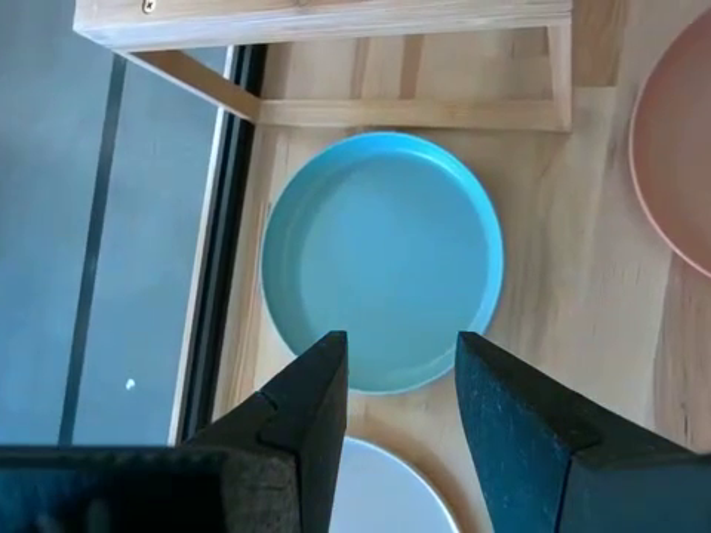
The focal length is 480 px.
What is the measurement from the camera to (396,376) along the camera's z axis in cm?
34.5

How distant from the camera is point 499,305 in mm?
322

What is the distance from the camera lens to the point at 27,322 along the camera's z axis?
1.910 meters

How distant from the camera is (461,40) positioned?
345mm

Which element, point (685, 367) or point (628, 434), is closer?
point (628, 434)

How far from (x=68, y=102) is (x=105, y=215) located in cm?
51.3

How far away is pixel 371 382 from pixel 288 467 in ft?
1.001

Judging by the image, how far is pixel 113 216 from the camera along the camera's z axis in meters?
1.731

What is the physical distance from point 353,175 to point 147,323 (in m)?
1.473

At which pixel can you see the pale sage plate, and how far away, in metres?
(381, 259), 0.359 metres

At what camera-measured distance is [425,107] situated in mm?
349

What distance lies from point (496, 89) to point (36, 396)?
6.981 ft

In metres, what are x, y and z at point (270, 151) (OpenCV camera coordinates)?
(-0.072, -0.097, 0.408)

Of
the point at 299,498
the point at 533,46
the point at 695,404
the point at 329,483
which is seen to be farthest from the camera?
the point at 533,46

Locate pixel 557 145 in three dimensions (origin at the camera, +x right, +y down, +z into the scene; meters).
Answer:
(0.133, -0.079, 0.312)

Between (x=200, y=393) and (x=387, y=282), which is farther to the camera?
(x=200, y=393)

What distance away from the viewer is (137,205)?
1.684 meters

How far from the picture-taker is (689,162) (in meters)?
0.277
